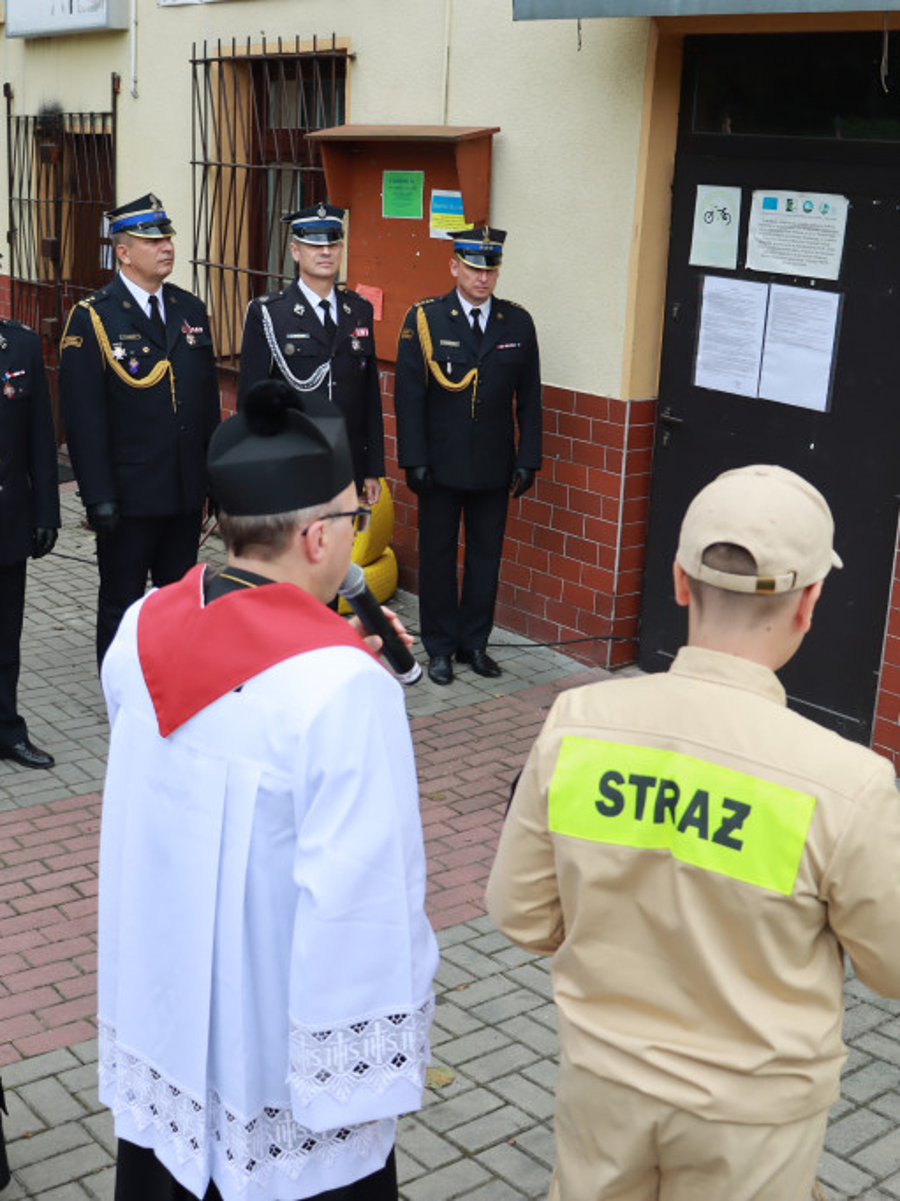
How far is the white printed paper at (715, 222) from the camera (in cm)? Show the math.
Edges: (718, 185), (713, 268)
Actual size ≈ 36.1 cm
Size in the image = √((718 - 713)² + (268 - 185)²) = 83 px
Focal length ≈ 1490 px
Depth = focal length × actual size / size in the image = 1490 × 36.1 / 83 = 648.1 cm
